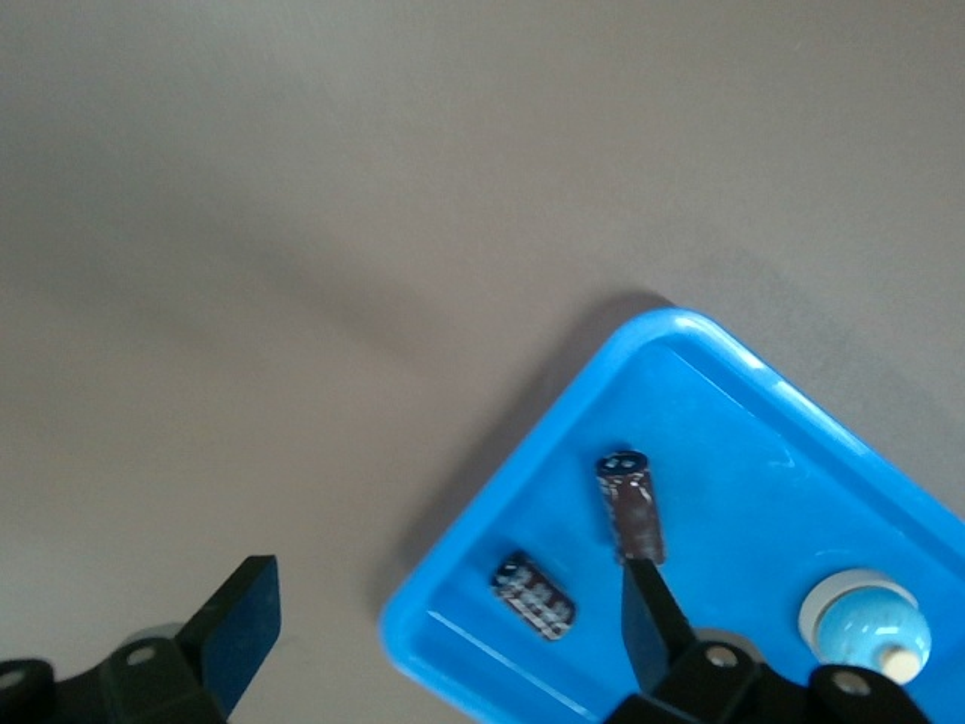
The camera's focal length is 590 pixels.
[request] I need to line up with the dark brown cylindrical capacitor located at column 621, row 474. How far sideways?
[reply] Right 8.1 cm.
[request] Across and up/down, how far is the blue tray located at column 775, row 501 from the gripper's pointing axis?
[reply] Right 17.7 cm, down 3.0 cm.
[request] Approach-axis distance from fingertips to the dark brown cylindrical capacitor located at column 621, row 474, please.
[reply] 14.4 cm.
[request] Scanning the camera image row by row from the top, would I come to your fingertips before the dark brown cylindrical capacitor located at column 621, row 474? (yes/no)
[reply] No.
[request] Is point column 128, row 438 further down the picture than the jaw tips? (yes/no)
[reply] No.
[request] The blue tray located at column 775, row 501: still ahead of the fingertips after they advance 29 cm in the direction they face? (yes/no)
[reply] No.
